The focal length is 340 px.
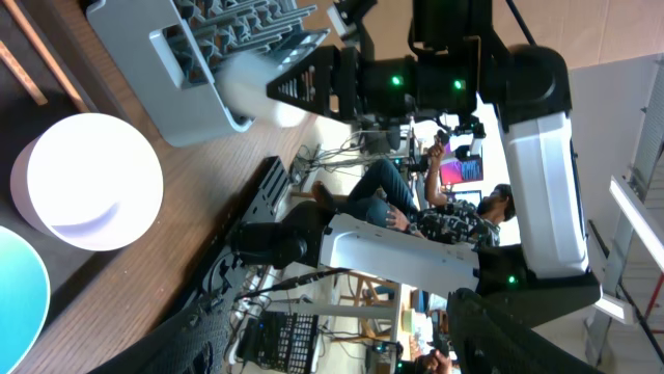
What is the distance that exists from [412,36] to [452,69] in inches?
1.97

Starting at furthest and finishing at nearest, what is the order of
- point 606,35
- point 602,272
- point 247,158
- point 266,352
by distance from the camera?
1. point 602,272
2. point 266,352
3. point 606,35
4. point 247,158

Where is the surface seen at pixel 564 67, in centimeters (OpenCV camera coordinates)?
(19.6, -10.2, 28.4)

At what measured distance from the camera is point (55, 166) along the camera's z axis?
0.292 metres

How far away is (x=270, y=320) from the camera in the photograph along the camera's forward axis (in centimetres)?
194.4

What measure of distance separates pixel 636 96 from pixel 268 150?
4094mm

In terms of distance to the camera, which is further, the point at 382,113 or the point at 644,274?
the point at 644,274

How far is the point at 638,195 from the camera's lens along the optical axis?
3437mm

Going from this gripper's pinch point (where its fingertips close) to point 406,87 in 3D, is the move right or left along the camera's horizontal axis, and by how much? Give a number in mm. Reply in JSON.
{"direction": "right", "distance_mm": 71}

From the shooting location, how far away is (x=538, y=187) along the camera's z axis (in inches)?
12.91

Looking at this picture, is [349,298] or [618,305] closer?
[349,298]

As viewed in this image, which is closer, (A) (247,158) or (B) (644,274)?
(A) (247,158)

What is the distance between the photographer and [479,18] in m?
0.291

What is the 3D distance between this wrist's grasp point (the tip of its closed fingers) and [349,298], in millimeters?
2940

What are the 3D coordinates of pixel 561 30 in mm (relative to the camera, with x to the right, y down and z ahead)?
(484, -334, 710)

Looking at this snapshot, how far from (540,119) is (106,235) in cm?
40.8

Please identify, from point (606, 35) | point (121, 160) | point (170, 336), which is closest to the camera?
point (170, 336)

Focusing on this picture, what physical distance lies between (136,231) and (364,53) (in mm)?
294

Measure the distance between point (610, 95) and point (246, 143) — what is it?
404.0 centimetres

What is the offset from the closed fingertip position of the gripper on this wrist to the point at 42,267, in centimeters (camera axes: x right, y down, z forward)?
(-21.2, 2.5, 14.8)

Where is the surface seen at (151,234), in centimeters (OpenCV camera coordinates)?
(-21.2, 5.4, 38.8)

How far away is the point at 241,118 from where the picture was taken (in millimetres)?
419

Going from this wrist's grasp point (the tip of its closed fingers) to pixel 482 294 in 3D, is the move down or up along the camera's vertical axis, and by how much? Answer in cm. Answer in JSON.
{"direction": "down", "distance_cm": 9.0}

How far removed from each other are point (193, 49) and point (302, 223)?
24.0 cm

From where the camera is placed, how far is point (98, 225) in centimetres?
31.7

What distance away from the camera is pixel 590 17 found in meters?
0.688

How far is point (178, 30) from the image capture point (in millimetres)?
350
